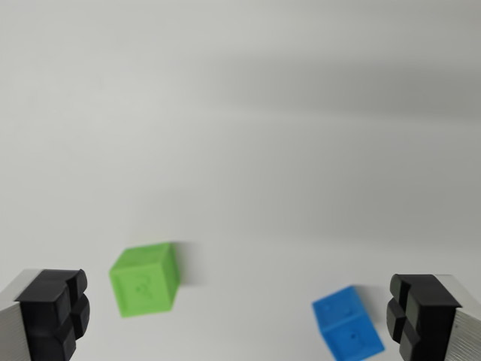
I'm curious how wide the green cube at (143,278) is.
76 mm.

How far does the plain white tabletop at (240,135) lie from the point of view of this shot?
400 mm.

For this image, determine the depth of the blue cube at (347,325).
405 mm.

